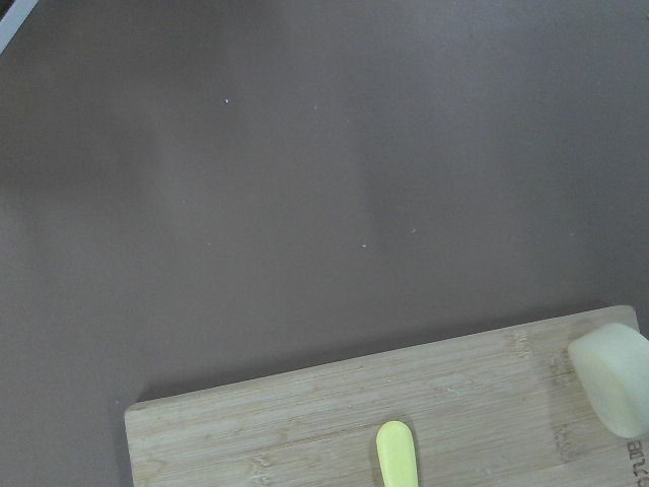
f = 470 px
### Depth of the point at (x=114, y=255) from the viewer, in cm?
30.0 centimeters.

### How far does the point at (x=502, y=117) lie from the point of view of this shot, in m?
It's 0.340 meters away.

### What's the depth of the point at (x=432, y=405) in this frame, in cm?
Somewhere near 29.3 centimeters.

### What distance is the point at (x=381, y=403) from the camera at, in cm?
The point at (x=381, y=403) sits about 29.0 centimeters away.

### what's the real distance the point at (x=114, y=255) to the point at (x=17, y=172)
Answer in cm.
The distance is about 8.1 centimeters.

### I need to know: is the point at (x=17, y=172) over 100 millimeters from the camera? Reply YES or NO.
YES

